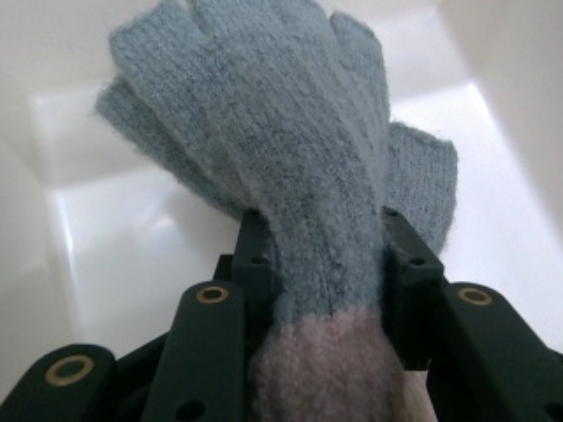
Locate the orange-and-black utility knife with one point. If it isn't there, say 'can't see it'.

can't see it

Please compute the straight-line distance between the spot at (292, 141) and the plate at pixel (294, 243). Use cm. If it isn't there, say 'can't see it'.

can't see it

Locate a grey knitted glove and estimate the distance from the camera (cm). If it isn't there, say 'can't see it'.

(284, 150), 9.2 cm

